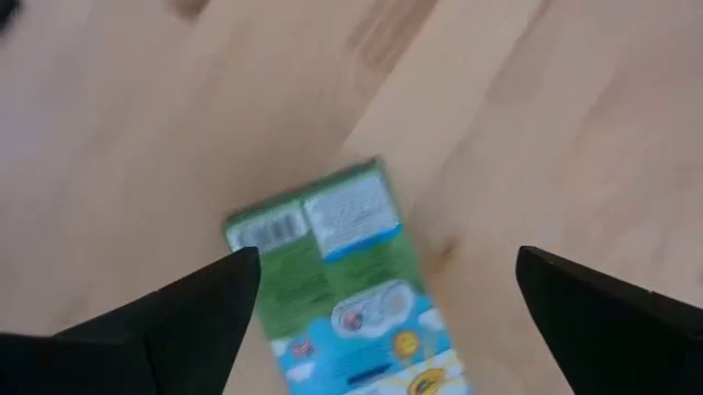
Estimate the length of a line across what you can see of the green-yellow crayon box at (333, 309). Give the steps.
Actual size ≈ 6.8 cm
Edges: (265, 336), (421, 275)
Size in the image = √((421 - 265)² + (336 - 275)²) = 168 px
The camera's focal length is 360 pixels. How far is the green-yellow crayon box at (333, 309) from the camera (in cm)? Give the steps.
Depth = focal length · actual size / size in the image = 360 · 6.8 / 168 = 14.6 cm
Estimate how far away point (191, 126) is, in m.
0.173
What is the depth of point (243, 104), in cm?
17.4
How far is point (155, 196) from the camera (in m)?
0.173
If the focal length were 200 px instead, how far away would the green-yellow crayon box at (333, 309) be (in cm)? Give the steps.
Depth = focal length · actual size / size in the image = 200 · 6.8 / 168 = 8.1 cm
